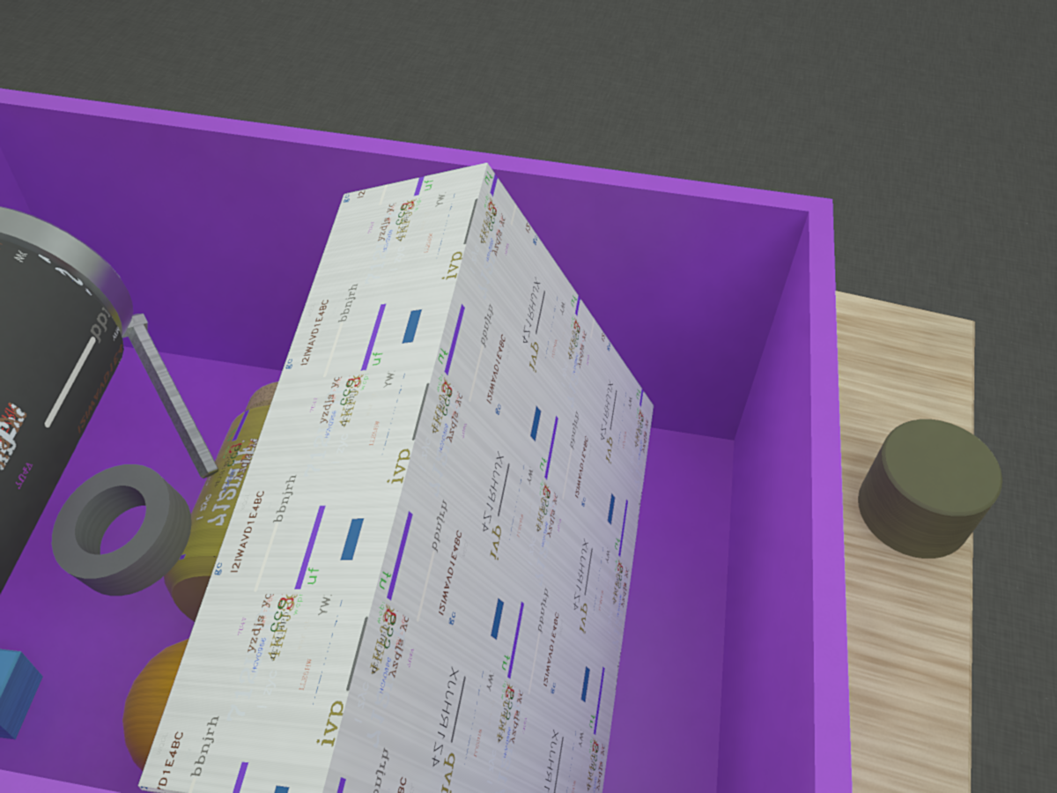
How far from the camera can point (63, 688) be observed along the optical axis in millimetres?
456

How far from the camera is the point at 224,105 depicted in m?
1.728

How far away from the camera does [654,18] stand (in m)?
1.947

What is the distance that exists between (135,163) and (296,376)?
20.9 cm

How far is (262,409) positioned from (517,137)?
131.9 cm

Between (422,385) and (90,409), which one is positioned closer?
(422,385)

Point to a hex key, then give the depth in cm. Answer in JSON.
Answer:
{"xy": [170, 396], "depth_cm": 44.5}

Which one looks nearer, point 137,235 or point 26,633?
point 26,633

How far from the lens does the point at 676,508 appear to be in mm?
527

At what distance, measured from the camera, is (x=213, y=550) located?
414 mm

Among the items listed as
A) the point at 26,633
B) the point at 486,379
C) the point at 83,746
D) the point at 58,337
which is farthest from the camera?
the point at 26,633

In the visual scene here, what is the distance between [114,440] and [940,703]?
17.51 inches

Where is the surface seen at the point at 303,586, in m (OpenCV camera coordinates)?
(-0.063, 0.053, 0.278)

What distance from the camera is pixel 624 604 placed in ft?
1.358

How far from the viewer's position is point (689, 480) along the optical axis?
1.766ft

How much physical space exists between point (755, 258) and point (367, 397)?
8.67 inches

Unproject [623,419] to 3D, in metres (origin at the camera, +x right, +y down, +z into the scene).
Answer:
(0.041, 0.010, 0.430)

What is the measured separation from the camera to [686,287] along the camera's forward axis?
1.550 ft
